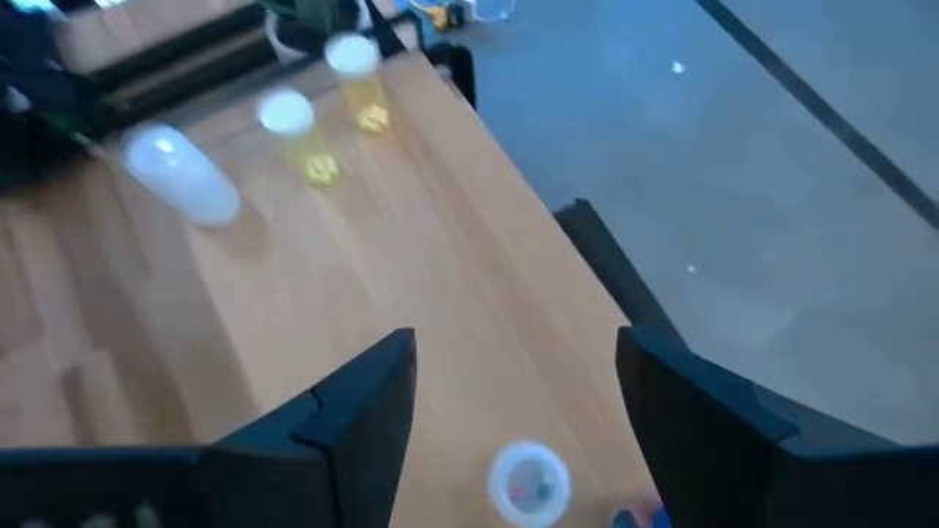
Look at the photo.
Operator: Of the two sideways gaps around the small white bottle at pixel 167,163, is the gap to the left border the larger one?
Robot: No
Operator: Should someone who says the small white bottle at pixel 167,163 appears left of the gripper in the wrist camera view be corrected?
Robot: No
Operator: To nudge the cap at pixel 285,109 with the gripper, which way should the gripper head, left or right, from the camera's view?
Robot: Left
